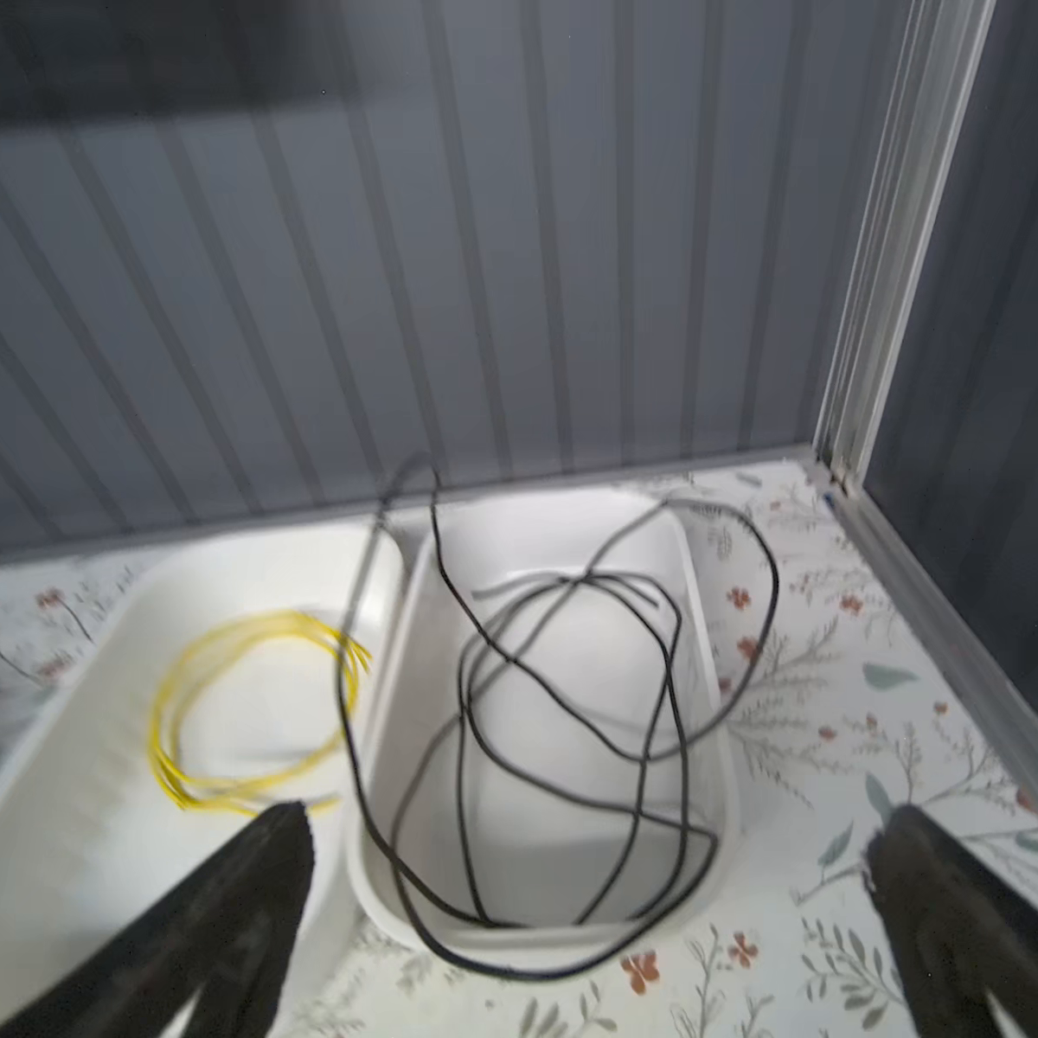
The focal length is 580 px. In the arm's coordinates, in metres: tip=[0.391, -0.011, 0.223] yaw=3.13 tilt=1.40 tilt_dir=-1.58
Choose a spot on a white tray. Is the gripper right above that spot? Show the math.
White tray: at (73, 848)
Going straight down, the gripper lands: below the image
Gap right in the image ≈ -0.258 m
Gap up in the image ≈ 0.091 m
Image right, in the arm's axes = (cos(yaw), sin(yaw)) = (cos(3.13), sin(3.13)) = (-1.000, 0.012)
Image up, in the arm's axes = (-sin(yaw), cos(yaw)) = (-0.012, -1.000)
Move = gap right × image right + gap up × image up = -0.258 × (-1.000, 0.012) + 0.091 × (-0.012, -1.000) = (0.257, -0.094) m
Target = tip + move = (0.391, -0.011) + (0.257, -0.094) = (0.648, -0.105) m
Length of the move = √(0.257² + (-0.094)²) = 0.274 m
Lined up (within 0.02 m)? 0.274 ≥ 0.02, so no
